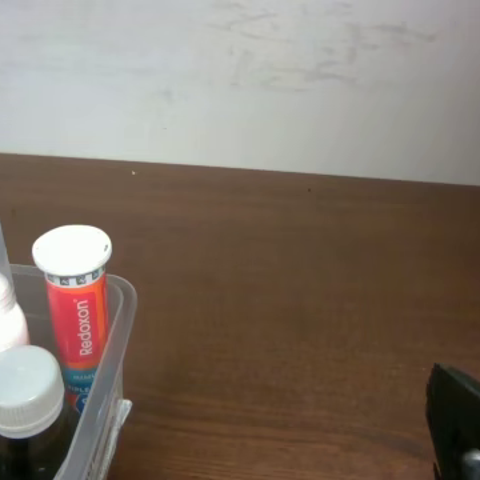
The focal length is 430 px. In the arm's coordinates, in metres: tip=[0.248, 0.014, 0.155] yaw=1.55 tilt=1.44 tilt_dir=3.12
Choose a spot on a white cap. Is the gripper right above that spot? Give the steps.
White cap: pixel (20, 384)
Going straight down, the gripper lands: below the image
Offset right in the image ~ -0.059 m
Offset up in the image ~ 0.044 m
Image right, in the arm's axes = (cos(yaw), sin(yaw)) = (cos(1.55), sin(1.55)) = (0.021, 1.000)
Image up, in the arm's axes = (-sin(yaw), cos(yaw)) = (-1.000, 0.021)
Move = offset right * image right + offset up * image up = -0.059 * (0.021, 1.000) + 0.044 * (-1.000, 0.021) = (-0.045, -0.058) m
Target = tip + move = (0.248, 0.014) + (-0.045, -0.058) = (0.203, -0.044) m
Distance to move = sqrt((-0.045)**2 + (-0.058)**2) = 0.073 m
Lined up (within 0.02 m)? 0.073 >= 0.02, so no
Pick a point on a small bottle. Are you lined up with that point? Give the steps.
Small bottle: pixel (32, 419)
Going straight down, the gripper lands: below the image
Offset right in the image ~ -0.054 m
Offset up in the image ~ 0.035 m
Image right, in the arm's axes = (cos(yaw), sin(yaw)) = (cos(1.55), sin(1.55)) = (0.021, 1.000)
Image up, in the arm's axes = (-sin(yaw), cos(yaw)) = (-1.000, 0.021)
Move = offset right * image right + offset up * image up = -0.054 * (0.021, 1.000) + 0.035 * (-1.000, 0.021) = (-0.036, -0.053) m
Target = tip + move = (0.248, 0.014) + (-0.036, -0.053) = (0.212, -0.039) m
Distance to move = sqrt((-0.036)**2 + (-0.053)**2) = 0.064 m
Lined up (within 0.02 m)? 0.064 >= 0.02, so no
